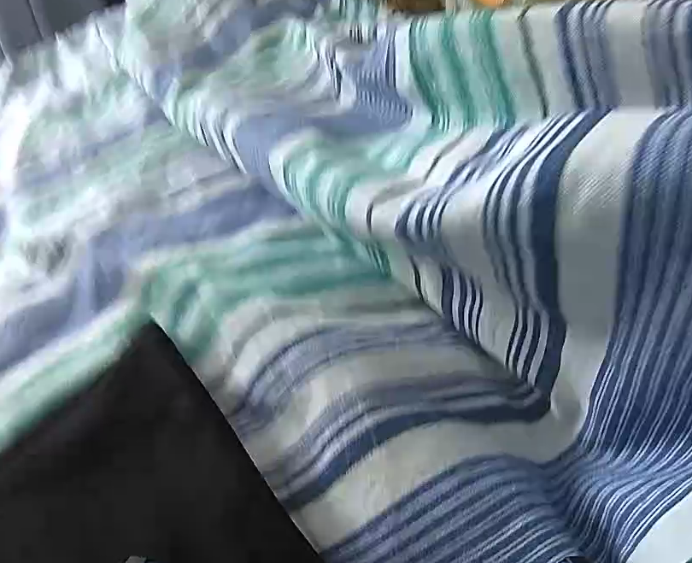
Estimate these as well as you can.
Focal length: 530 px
(1) what depth is point column 514, row 148 at
[meters] Answer in JSON.
Solution: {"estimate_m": 0.146}
(2) What's the depth to point column 689, row 185, in meters? Answer in JSON.
Solution: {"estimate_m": 0.094}
(3) Point column 638, row 536 is how far from the camera, in meters? Answer in JSON.
Solution: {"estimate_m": 0.113}
(4) What's the camera depth reading for point column 313, row 62, in meters? Answer in JSON.
Solution: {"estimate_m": 0.308}
(5) What's the range from the camera to point column 189, row 114, in meters? Answer in JSON.
Solution: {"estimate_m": 0.349}
(6) does point column 500, row 49 sit further than 0.13 m away from the lens
Answer in JSON.
Solution: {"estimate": true}
(7) Camera distance of point column 28, row 535, in meters? Answer in JSON.
Solution: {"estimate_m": 0.147}
